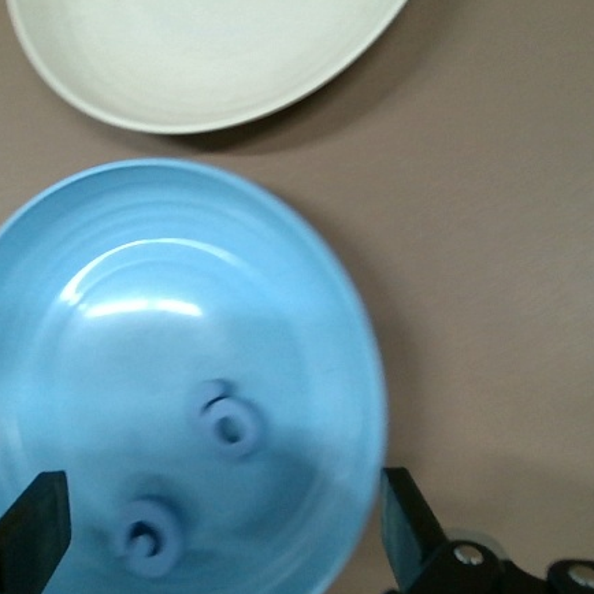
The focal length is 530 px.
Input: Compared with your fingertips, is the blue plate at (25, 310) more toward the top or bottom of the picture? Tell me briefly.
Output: The blue plate at (25, 310) is nearer the top of the picture than the fingertips.
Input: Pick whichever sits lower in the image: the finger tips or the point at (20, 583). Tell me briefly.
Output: The point at (20, 583) is lower in the image.
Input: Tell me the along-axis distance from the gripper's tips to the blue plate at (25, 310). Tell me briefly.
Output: Around 3.2 inches forward.
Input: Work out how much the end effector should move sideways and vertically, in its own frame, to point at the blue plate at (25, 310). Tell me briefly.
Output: Shift 3.7 inches left and 1.5 inches up.
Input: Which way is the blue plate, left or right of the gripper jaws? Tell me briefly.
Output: Going by the photo, left.
